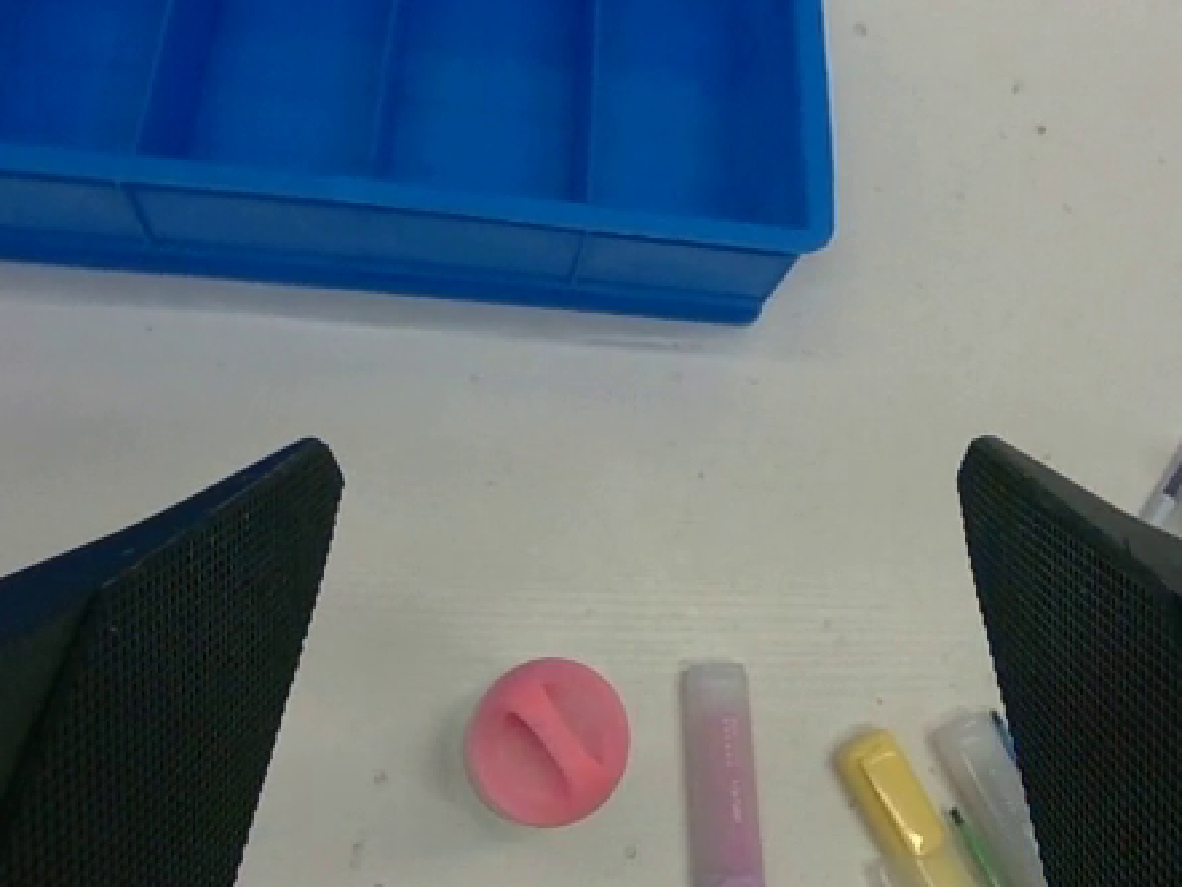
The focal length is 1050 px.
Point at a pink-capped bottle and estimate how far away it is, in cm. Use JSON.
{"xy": [549, 741], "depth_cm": 25.8}
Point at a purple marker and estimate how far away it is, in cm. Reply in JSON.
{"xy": [728, 826], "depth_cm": 37.1}
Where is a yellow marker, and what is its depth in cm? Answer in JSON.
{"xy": [918, 842], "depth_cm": 38.0}
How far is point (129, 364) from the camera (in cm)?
39.9
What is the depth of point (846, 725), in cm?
40.7
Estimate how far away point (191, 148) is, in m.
0.432
